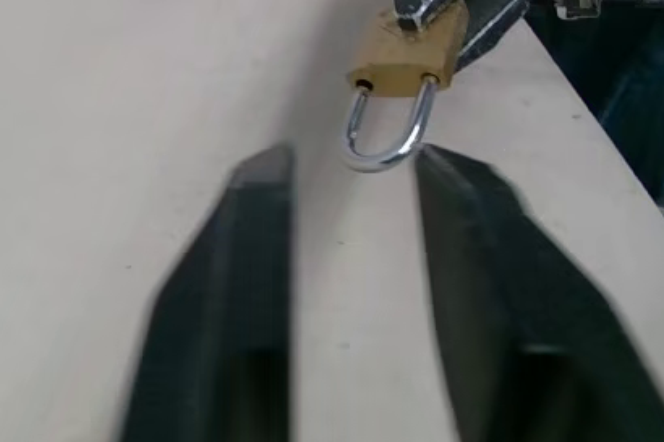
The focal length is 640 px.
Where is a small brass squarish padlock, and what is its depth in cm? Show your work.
Position in the image: (400, 65)
Edge pixels: (356, 61), (432, 96)
Apparent size = √((432 - 356)² + (96 - 61)²) = 84 px
True size ≈ 1.7 cm
Depth = focal length × true size / apparent size = 640 × 1.7 / 84 = 13.0 cm
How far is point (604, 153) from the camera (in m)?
0.28
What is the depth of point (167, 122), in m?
0.26
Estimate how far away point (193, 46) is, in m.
0.30
